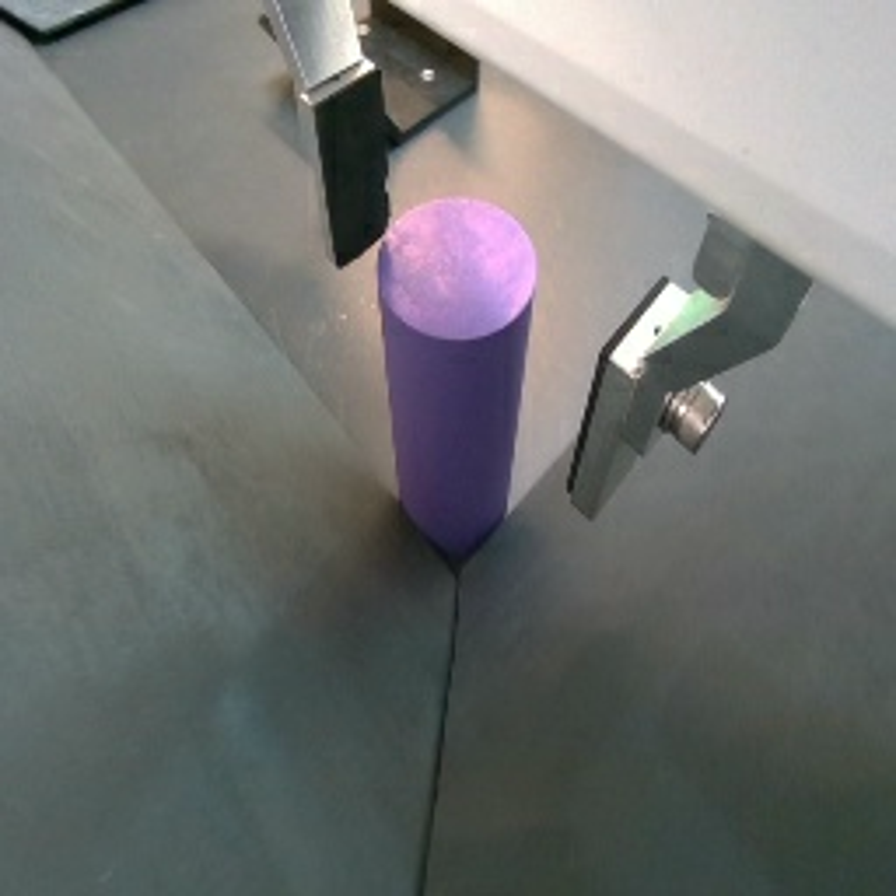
Hey, how wide's the small purple cylinder (m)?
=> 0.042
How far back from the lens is the small purple cylinder (m)?
=> 0.166
